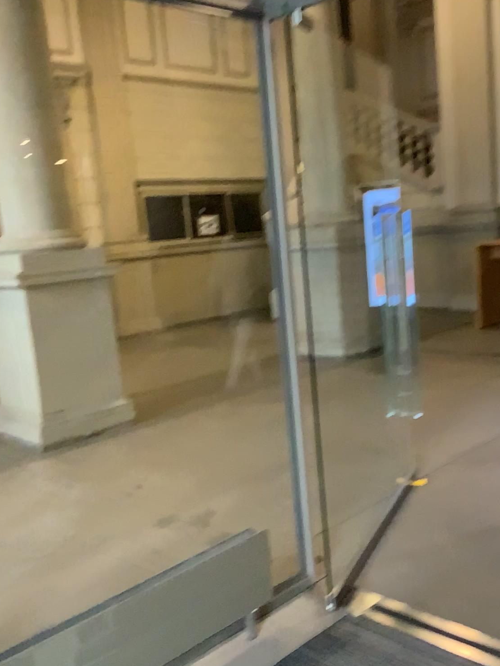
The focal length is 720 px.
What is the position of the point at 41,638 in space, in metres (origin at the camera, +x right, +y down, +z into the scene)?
(-0.60, 0.88, 2.09)

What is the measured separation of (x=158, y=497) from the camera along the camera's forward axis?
4.17 meters

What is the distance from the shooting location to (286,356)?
2877mm

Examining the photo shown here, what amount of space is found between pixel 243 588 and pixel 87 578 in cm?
97

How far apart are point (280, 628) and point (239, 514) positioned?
3.77ft

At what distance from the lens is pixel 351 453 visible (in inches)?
181

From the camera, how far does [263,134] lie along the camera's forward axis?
278 centimetres

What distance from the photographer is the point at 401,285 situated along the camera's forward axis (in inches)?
154

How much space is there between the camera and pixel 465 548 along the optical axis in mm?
3198

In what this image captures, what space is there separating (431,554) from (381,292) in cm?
144

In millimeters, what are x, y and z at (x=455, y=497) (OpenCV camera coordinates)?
(1085, 871, 3766)

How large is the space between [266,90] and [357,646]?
2098mm

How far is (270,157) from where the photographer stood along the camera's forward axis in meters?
2.79

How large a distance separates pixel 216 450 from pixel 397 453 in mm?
1215

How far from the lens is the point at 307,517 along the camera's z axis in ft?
10.6

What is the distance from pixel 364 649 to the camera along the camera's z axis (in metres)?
2.53

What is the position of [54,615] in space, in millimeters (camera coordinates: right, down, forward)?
(-811, 1174, 3003)
